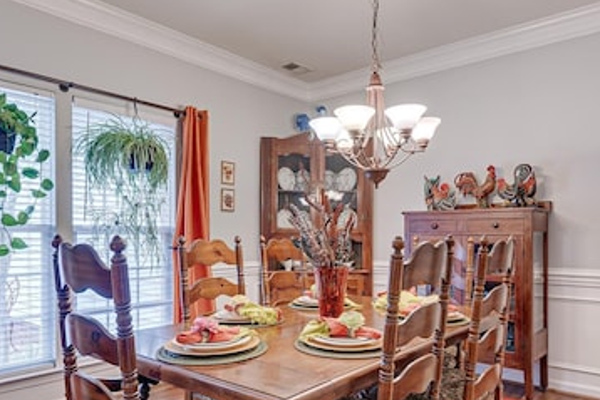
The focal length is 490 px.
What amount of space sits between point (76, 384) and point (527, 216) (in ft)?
9.74

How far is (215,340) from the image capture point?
1.63 meters

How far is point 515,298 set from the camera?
3397 mm

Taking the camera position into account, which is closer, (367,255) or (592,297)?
(592,297)

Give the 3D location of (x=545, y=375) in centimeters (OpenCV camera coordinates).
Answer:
(181, 130, 352)

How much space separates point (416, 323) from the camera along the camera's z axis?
1400mm

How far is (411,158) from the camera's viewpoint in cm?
440

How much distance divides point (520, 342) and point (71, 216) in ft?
10.3

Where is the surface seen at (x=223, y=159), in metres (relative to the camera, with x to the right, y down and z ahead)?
(-0.65, -0.33, 4.26)

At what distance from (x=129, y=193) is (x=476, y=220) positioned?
8.15 ft

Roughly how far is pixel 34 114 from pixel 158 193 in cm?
100

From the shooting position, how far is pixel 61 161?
3.25 metres

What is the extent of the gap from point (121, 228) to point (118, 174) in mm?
378

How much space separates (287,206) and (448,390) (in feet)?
9.00

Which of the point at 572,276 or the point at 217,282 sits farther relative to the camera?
the point at 572,276

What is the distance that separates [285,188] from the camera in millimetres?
4593

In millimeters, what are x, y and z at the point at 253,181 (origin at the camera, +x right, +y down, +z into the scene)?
(-414, -155, 4516)

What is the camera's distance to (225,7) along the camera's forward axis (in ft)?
11.4

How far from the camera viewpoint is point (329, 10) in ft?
11.5

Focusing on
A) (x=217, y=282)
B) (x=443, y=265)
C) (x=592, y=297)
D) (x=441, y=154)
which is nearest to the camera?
(x=443, y=265)

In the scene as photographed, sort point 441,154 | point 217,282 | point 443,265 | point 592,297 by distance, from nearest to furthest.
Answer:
point 443,265
point 217,282
point 592,297
point 441,154

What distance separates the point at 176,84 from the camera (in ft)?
13.0

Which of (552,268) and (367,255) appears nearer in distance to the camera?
(552,268)
